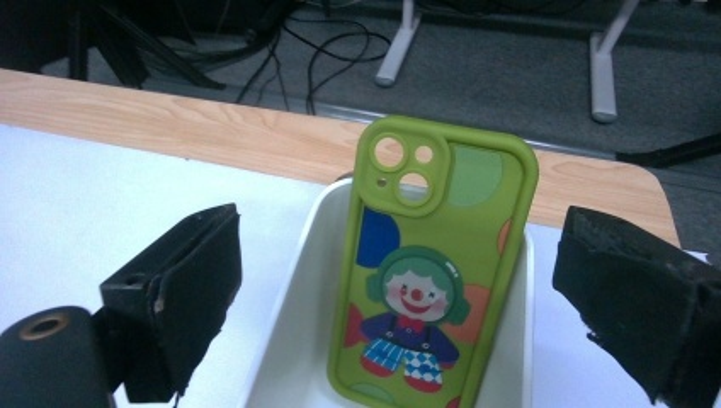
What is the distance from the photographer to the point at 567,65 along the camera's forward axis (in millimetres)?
1397

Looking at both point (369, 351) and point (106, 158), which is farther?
point (106, 158)

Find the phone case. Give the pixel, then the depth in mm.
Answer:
(434,272), 169 mm

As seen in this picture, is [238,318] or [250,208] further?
[250,208]

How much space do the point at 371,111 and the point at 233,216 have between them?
1277 mm

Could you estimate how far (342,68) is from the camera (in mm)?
1460

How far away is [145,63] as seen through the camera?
1436 mm

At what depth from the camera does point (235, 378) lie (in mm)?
217

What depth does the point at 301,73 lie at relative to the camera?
1454 millimetres

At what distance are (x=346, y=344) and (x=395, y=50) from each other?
1424 mm

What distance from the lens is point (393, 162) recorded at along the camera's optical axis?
16.9 cm

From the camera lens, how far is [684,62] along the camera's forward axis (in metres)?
1.372

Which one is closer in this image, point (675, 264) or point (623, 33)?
point (675, 264)

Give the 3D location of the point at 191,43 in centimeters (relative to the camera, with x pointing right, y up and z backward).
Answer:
(-63.1, 59.8, -137.4)

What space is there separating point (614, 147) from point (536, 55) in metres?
0.499

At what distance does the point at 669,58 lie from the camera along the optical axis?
1.388m

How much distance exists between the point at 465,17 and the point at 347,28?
513mm

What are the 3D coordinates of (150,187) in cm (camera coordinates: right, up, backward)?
(-17.5, 1.3, -30.7)
